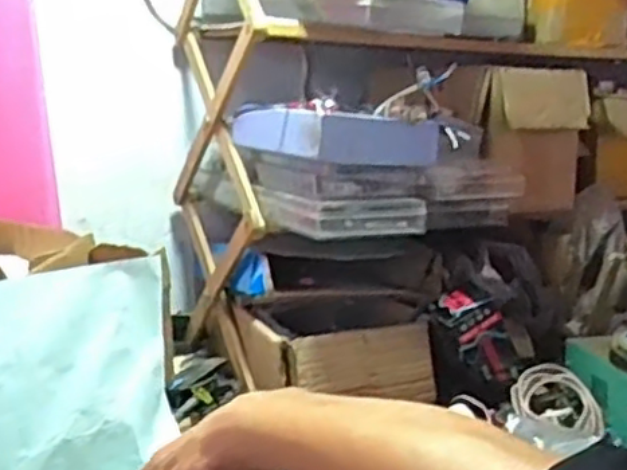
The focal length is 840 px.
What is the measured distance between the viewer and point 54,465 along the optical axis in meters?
0.660

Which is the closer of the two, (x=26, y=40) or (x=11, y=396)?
(x=11, y=396)

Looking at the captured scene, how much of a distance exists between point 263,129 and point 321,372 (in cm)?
22.7

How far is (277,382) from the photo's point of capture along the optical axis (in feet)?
2.566

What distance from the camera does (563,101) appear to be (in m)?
0.834

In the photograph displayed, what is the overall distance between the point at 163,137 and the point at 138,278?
0.311 meters

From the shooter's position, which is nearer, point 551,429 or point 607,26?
point 551,429

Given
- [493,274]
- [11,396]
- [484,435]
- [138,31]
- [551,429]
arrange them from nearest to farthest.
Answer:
[484,435] → [11,396] → [551,429] → [493,274] → [138,31]

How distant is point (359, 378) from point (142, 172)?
374 millimetres

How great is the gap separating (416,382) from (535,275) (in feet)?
0.648

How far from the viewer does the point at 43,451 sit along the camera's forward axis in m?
0.654

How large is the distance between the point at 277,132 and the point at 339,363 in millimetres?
217

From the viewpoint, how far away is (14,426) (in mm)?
642

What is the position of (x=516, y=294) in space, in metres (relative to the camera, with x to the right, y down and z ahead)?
(0.206, 0.060, 0.847)

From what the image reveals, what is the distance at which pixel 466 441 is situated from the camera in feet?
1.280

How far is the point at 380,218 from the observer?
73.6cm

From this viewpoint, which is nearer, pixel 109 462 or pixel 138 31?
pixel 109 462

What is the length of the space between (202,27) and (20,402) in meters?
0.447

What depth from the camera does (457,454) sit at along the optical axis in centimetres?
38.3

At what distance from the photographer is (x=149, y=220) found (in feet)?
3.242

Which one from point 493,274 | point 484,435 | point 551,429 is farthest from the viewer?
point 493,274

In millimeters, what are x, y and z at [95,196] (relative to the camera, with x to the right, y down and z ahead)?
(-245, -44, 962)

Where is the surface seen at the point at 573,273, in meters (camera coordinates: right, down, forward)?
(0.281, 0.041, 0.896)
